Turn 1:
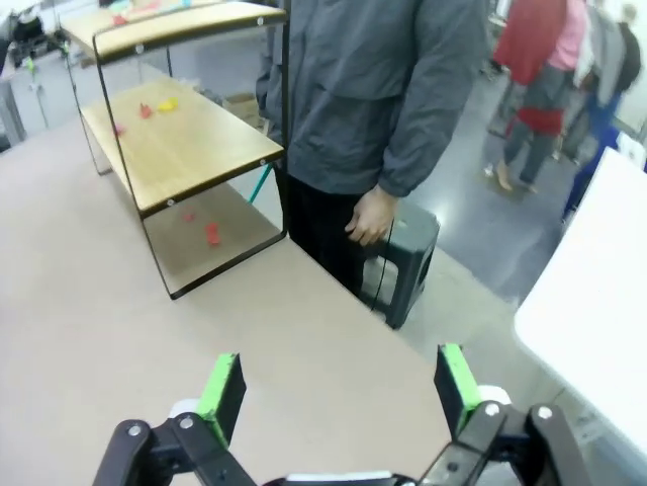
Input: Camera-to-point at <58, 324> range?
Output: roughly 426 mm
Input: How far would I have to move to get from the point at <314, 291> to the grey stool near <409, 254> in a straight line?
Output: roughly 787 mm
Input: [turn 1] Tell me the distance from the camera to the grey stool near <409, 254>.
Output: roughly 1236 mm
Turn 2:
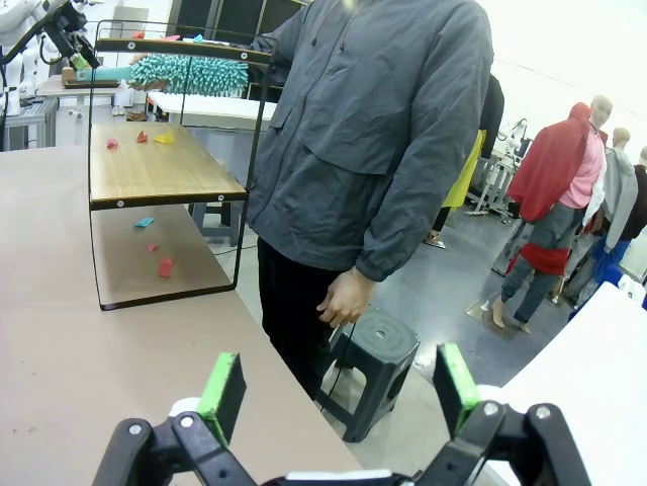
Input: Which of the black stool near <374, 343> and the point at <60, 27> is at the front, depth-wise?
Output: the point at <60, 27>
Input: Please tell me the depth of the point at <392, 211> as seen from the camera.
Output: roughly 566 mm
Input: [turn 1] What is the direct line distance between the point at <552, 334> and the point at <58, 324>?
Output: roughly 757 mm
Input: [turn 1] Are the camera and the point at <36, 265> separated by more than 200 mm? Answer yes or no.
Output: yes
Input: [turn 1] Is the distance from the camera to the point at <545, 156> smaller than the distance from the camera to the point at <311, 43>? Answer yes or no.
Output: no
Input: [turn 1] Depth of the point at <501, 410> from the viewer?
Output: roughly 88 mm
